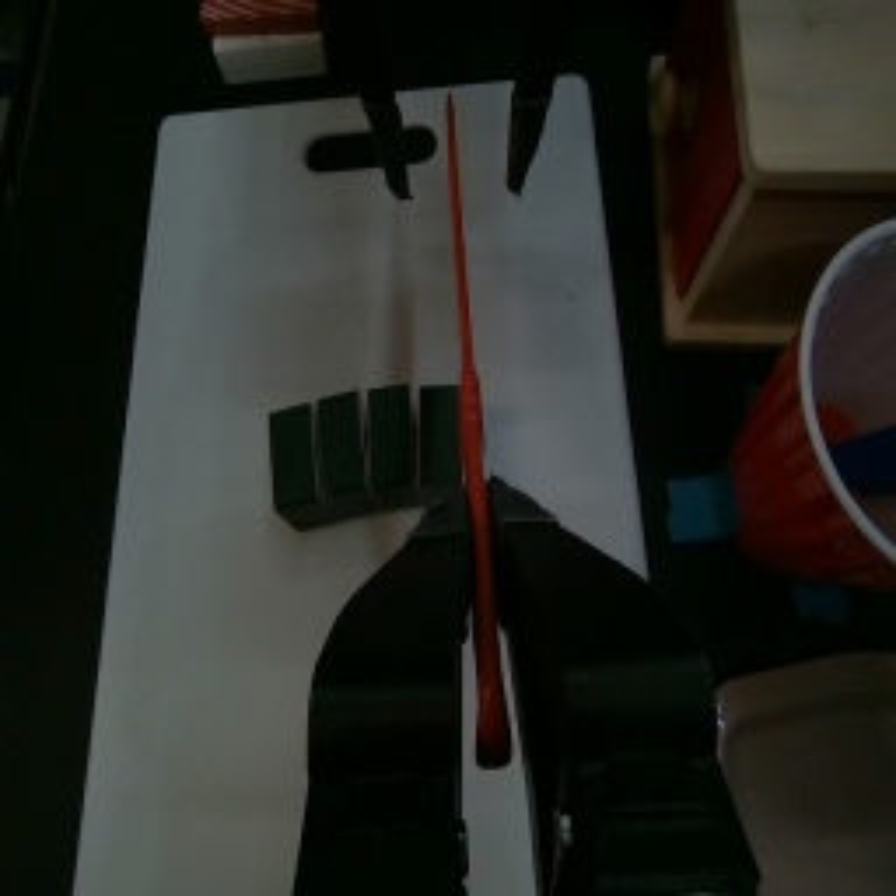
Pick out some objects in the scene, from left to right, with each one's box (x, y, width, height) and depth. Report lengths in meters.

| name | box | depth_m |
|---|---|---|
| white cutting board | [77, 80, 567, 816] | 0.319 |
| green block | [270, 406, 48, 122] | 0.251 |
| green block | [315, 392, 59, 130] | 0.254 |
| green block | [368, 385, 52, 123] | 0.253 |
| green block | [420, 385, 42, 115] | 0.254 |
| wooden box | [651, 0, 245, 343] | 0.205 |
| clear plastic container | [718, 651, 178, 245] | 0.247 |
| red cup | [732, 220, 164, 372] | 0.245 |

